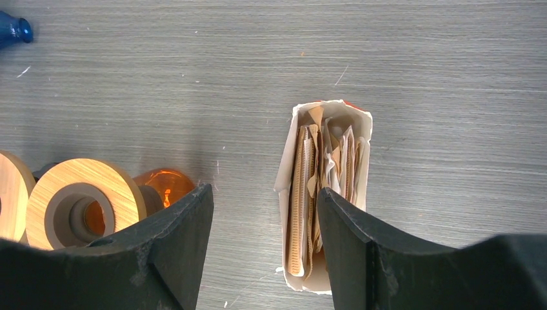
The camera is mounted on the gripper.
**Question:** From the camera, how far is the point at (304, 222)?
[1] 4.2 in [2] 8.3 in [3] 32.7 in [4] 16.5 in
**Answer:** 2

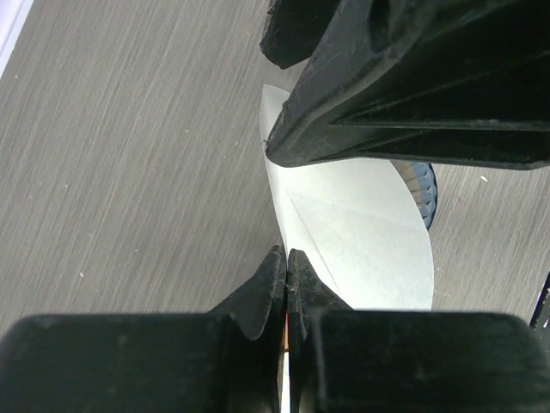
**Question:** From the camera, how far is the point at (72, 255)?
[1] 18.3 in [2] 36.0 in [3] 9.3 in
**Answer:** 1

